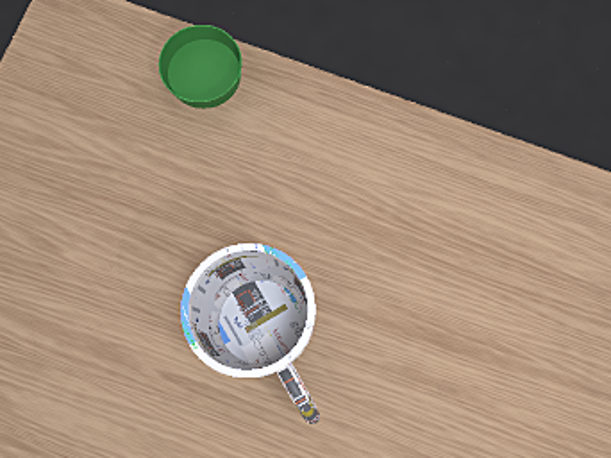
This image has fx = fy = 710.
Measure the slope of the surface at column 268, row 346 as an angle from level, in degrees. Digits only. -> 0
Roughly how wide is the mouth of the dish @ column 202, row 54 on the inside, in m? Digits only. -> 0.063
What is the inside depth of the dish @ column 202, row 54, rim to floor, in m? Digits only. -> 0.017
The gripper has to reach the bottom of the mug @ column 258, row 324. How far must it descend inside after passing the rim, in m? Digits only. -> 0.087
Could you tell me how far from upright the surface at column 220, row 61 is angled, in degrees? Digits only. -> 90
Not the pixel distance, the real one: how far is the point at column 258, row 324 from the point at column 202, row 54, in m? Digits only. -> 0.222
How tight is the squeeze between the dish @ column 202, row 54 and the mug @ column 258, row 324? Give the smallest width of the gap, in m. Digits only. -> 0.135
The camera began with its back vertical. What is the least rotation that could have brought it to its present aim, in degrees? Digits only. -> 77
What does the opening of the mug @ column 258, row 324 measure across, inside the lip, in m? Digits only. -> 0.074
